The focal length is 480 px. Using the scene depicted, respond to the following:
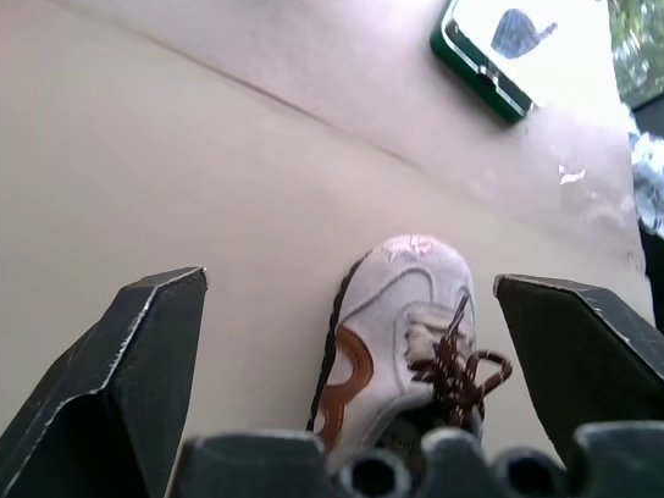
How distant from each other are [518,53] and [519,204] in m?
0.156

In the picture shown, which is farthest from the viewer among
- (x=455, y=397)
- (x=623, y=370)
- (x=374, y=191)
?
(x=374, y=191)

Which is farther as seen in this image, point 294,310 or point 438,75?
point 438,75

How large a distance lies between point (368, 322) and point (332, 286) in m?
0.038

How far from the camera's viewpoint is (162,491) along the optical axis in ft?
0.227

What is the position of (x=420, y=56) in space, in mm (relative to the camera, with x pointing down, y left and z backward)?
(-151, -69, -382)

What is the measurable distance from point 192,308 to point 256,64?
0.751ft

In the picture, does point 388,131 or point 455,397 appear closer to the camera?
point 455,397

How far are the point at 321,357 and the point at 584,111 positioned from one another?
441mm

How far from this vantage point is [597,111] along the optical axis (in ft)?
1.794

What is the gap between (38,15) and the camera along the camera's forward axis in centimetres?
22.1

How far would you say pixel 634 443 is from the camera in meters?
0.053

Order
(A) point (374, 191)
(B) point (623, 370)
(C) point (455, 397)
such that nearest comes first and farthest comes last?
1. (B) point (623, 370)
2. (C) point (455, 397)
3. (A) point (374, 191)

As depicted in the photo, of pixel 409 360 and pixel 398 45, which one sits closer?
pixel 409 360

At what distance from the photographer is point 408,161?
12.98 inches

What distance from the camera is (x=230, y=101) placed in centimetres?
26.5

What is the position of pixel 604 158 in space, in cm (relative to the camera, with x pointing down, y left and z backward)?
(-9.6, -28.7, -51.5)

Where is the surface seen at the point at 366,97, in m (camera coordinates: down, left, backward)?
(-0.103, -0.023, -0.330)

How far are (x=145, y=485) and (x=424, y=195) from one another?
0.285 metres

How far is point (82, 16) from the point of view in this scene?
9.19 inches

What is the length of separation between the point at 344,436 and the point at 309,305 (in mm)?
72

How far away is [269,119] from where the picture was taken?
0.277 m

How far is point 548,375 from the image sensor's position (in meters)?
0.085
